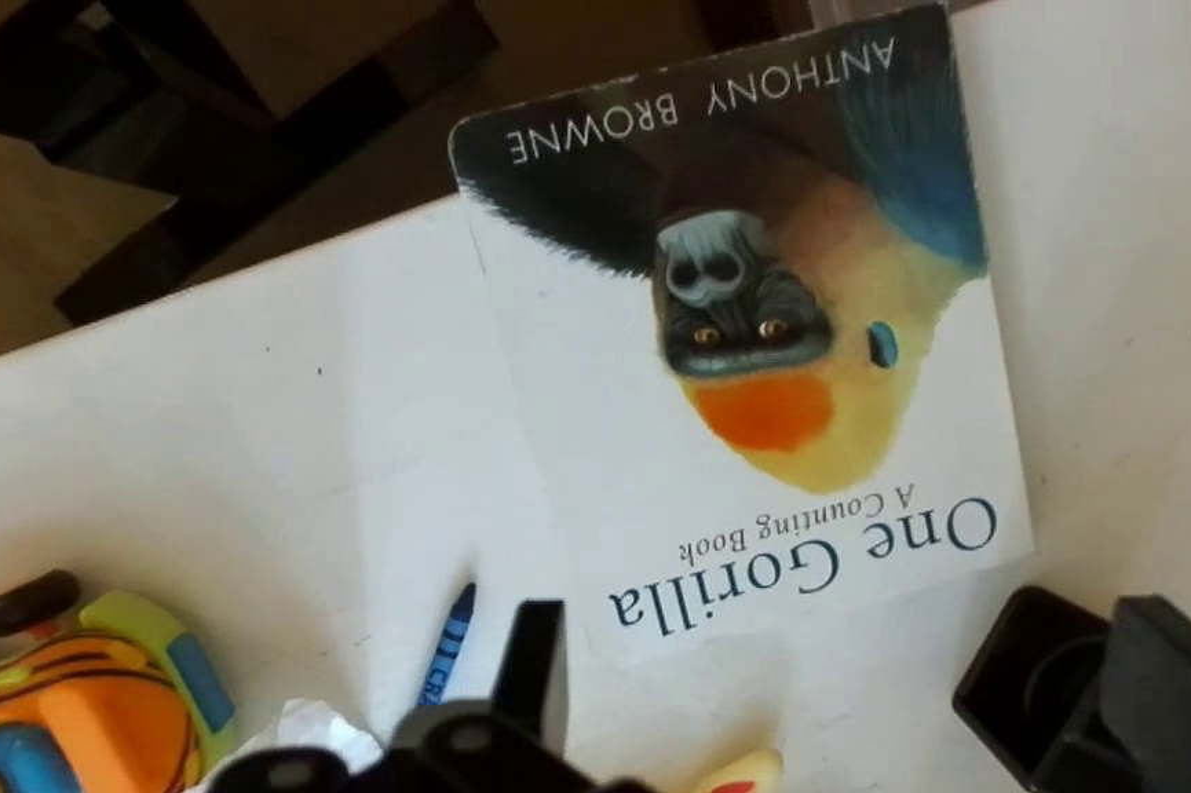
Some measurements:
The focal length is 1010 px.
The estimated width of the book is sixteen centimetres.
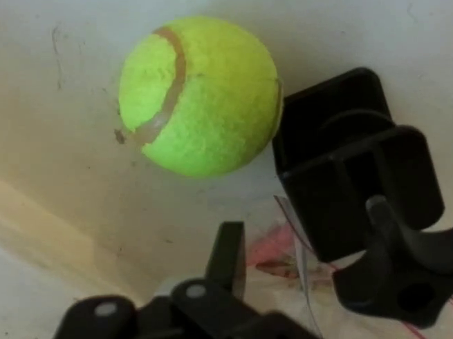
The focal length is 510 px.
The estimated width of the tennis ball is six centimetres.
